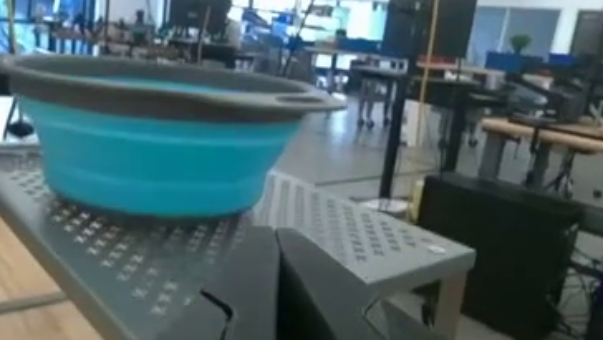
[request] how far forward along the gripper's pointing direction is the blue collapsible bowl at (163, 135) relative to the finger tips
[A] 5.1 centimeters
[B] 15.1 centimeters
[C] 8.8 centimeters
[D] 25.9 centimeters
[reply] [B]
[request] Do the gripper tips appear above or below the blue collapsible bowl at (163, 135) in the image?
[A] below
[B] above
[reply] [A]
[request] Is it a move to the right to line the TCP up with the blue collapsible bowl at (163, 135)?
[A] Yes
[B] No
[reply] [B]
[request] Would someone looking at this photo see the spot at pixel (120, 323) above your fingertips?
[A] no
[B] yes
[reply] [A]
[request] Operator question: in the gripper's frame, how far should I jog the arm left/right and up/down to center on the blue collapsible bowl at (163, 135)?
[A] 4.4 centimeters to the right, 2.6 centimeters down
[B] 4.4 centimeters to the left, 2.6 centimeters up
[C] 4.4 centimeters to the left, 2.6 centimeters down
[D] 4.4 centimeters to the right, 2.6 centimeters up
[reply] [C]
